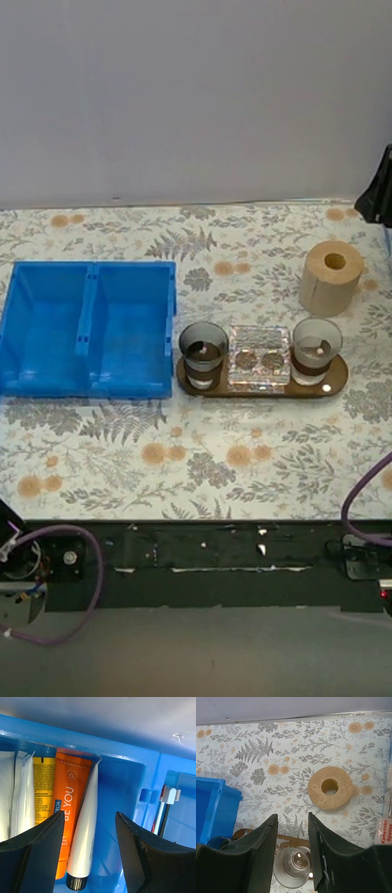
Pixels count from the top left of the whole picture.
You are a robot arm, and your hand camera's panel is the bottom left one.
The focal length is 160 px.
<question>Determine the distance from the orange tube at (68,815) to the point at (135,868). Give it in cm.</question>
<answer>11.7 centimetres</answer>
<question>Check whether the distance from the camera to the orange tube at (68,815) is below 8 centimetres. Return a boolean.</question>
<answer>False</answer>
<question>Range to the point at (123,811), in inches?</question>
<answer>5.9 inches</answer>
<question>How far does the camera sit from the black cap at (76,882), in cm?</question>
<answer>19.0 centimetres</answer>
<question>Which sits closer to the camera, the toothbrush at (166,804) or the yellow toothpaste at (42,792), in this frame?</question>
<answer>The yellow toothpaste</answer>
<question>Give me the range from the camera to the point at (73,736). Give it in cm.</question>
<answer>10.5 centimetres</answer>
